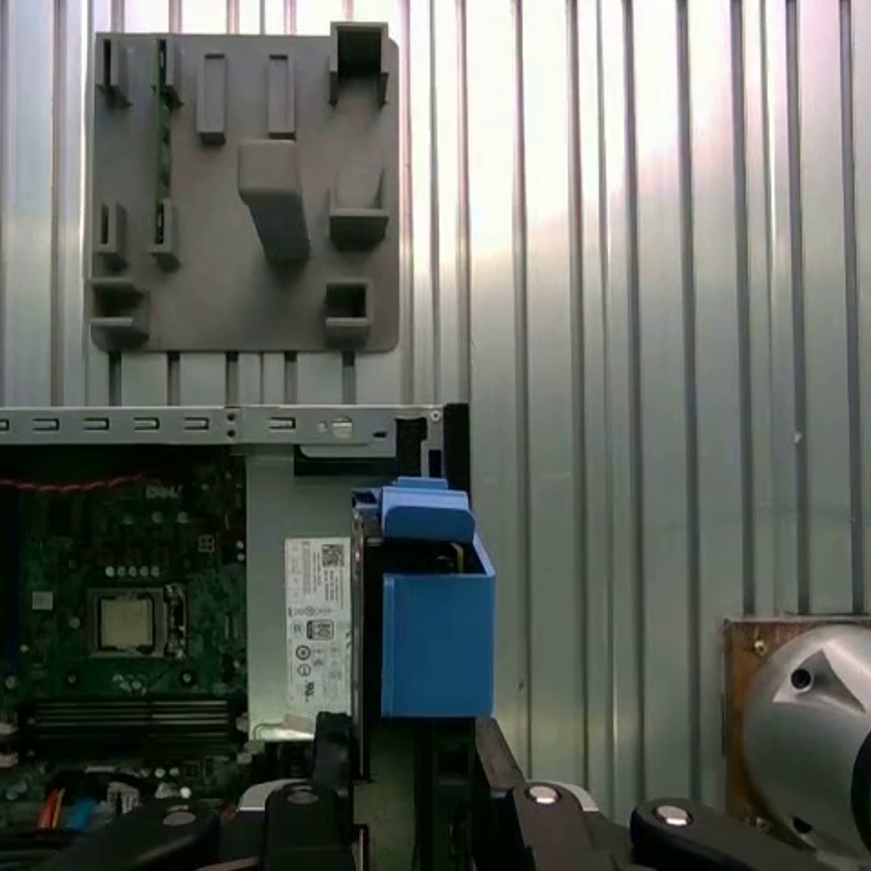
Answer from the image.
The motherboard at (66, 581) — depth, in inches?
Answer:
Looks like 18.3 in.
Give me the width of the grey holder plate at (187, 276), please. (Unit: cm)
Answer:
20.7 cm wide.
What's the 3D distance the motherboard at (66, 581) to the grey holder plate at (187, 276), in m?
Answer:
Somewhere around 0.216 m.
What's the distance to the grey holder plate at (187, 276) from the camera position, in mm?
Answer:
Depth: 482 mm.
